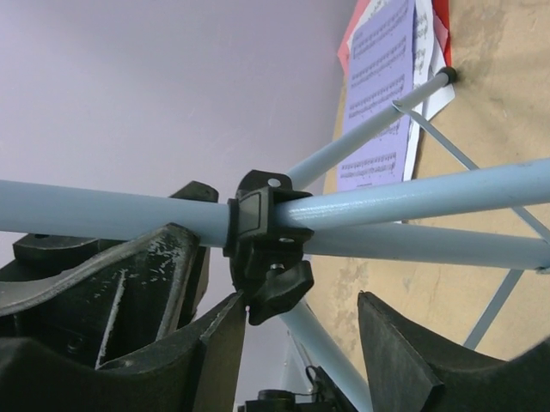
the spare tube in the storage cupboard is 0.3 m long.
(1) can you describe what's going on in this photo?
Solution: a frame of pale blue-grey metal tubes joined by black plastic fittings stands in front of a tan surface and a plain pale wall. some sheets of paper, including a purple one with printed music, lie near the top. dark gripper fingers reach in from the bottom edge.
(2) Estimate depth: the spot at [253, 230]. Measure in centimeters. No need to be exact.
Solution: 14
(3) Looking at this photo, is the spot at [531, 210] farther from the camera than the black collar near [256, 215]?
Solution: yes
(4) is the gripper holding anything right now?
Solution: no, its fingers look open with nothing clearly gripped between them.
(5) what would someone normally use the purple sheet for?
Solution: it's sheet music, so you'd read it to play or sing a piece.
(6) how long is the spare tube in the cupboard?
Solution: the spare tube is 0.3 m long.
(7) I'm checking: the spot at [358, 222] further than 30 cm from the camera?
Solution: no
